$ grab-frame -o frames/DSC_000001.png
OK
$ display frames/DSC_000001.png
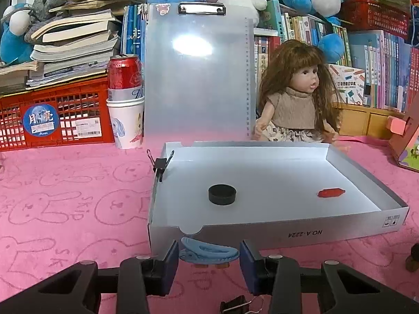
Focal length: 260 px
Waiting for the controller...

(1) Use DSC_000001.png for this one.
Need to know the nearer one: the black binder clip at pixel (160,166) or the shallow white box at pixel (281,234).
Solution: the shallow white box
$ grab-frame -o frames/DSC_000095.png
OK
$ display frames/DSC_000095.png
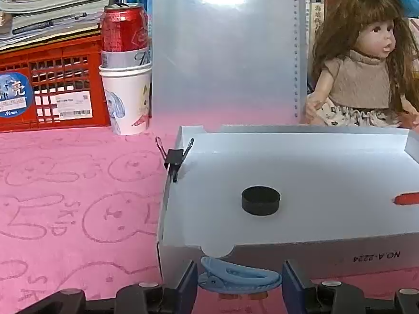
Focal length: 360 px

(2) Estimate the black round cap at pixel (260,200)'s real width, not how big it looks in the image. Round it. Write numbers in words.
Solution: three centimetres
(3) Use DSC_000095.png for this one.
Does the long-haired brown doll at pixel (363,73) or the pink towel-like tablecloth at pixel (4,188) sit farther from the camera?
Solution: the long-haired brown doll
